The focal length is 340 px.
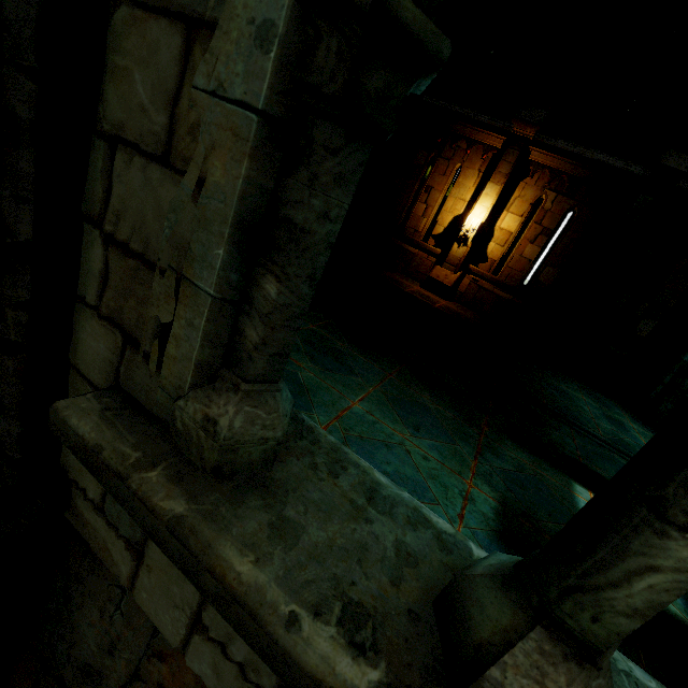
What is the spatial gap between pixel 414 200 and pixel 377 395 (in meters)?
10.6

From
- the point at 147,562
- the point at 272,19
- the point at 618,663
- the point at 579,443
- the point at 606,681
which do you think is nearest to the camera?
the point at 272,19

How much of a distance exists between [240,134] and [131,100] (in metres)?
0.40

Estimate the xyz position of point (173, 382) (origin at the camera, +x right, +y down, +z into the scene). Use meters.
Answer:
(-0.53, 0.12, 1.07)

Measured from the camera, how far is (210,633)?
123 cm

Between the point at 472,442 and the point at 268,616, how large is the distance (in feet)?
11.6

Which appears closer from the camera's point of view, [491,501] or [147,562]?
[147,562]

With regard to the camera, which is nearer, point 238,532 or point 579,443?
point 238,532

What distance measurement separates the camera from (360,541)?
1.04 meters

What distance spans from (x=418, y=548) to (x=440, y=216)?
12.2 meters

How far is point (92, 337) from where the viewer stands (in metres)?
1.22

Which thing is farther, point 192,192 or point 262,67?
point 192,192

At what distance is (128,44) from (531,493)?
421 centimetres

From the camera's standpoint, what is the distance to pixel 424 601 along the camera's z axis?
0.96 m

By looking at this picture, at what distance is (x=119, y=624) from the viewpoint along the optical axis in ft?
5.11

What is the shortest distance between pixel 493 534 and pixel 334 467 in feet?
7.14

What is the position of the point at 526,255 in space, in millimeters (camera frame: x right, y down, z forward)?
(5773, -2810, 10898)

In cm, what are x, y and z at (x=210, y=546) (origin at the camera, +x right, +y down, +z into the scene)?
(-33, 51, 86)

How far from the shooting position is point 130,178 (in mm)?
983

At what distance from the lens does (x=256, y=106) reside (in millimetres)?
754

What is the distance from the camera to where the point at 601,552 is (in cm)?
68

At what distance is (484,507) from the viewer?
117 inches

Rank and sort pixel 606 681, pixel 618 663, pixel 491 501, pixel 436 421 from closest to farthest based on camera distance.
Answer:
pixel 606 681 < pixel 618 663 < pixel 491 501 < pixel 436 421
